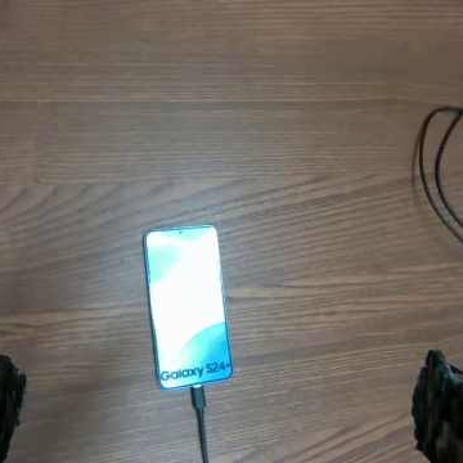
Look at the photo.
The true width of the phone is 7.4 cm.
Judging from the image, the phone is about 15.8 cm long.
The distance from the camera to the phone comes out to 42.8 cm.
